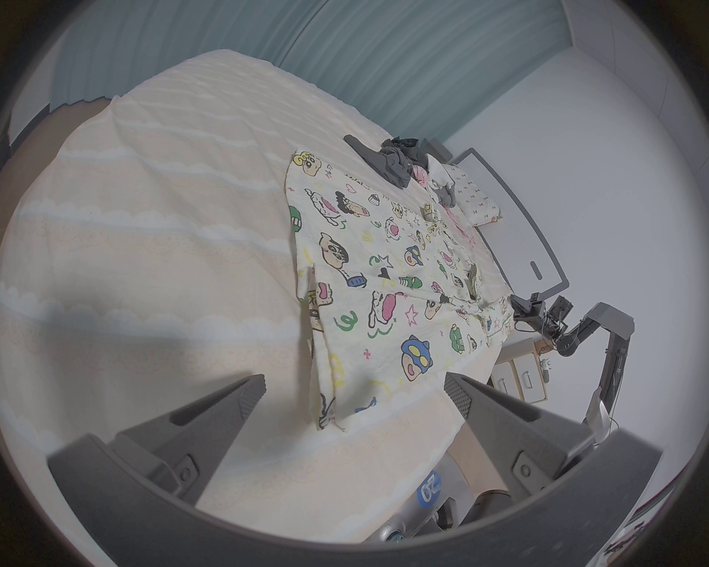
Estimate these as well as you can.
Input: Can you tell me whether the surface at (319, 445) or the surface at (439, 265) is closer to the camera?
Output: the surface at (319, 445)
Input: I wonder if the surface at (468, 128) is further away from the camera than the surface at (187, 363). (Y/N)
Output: Y
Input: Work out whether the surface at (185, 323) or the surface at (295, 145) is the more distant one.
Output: the surface at (295, 145)
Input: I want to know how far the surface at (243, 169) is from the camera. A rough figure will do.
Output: 175 millimeters
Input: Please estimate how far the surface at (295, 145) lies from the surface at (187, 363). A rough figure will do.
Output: 332 millimeters
